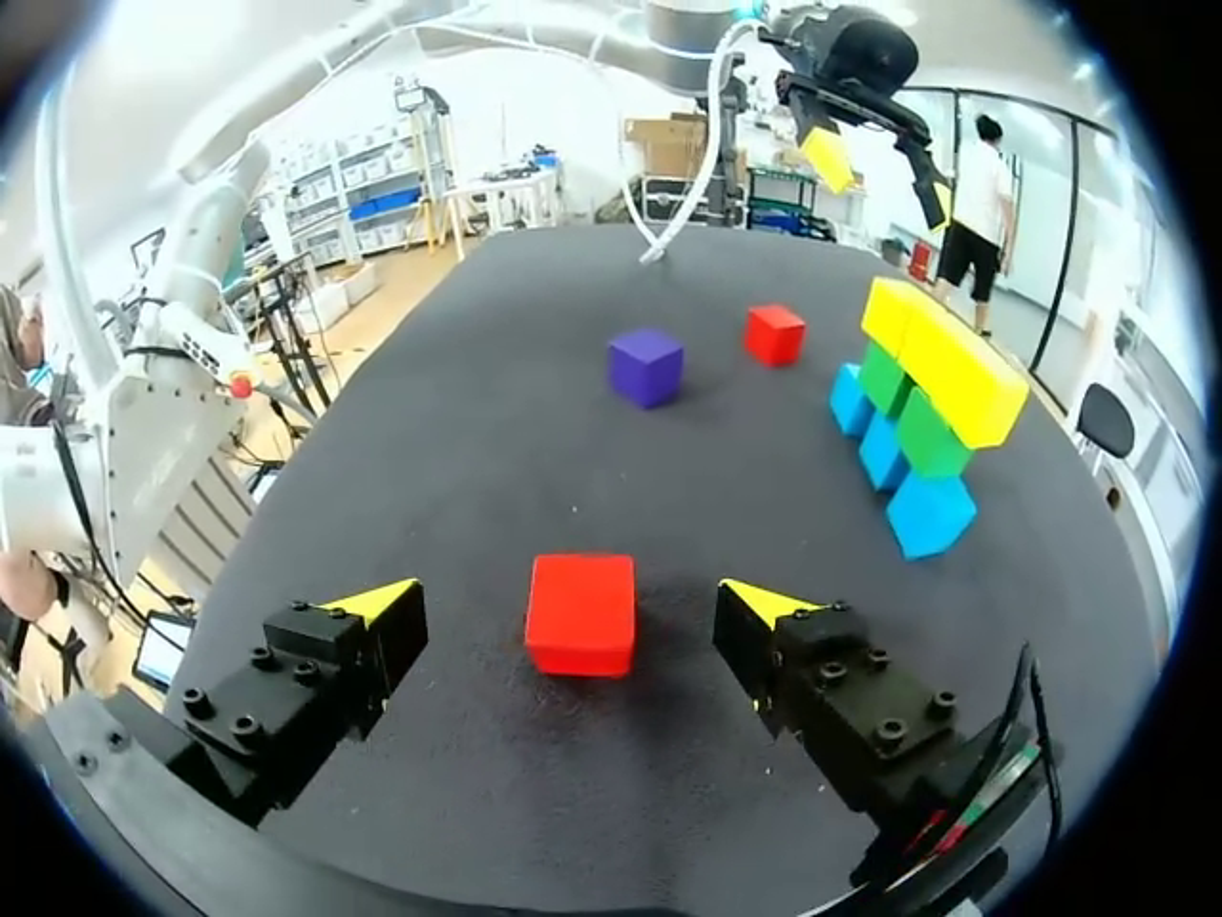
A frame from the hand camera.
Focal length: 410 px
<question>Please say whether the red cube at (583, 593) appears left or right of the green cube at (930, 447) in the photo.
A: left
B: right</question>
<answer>A</answer>
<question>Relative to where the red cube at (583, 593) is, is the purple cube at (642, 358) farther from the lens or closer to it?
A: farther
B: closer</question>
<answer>A</answer>
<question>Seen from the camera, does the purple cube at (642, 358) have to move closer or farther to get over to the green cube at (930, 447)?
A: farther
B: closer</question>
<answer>B</answer>
